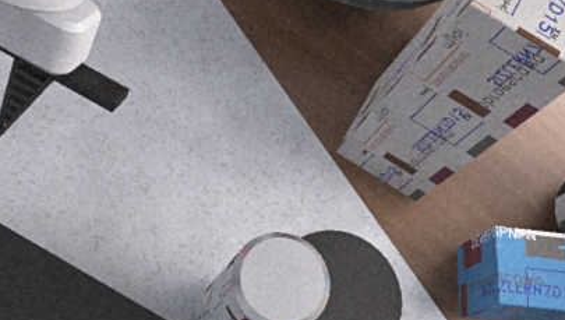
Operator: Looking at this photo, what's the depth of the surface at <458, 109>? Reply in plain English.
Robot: It's 21 inches away.
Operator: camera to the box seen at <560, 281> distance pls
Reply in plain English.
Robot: That's 23 inches.
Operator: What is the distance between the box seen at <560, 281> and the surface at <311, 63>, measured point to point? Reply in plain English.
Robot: Around 9 inches.
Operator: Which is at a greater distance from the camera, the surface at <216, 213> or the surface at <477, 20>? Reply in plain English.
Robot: Probably the surface at <216, 213>.
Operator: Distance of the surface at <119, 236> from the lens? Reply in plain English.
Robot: Around 22 inches.
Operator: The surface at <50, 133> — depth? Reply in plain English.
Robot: Roughly 23 inches from the viewpoint.
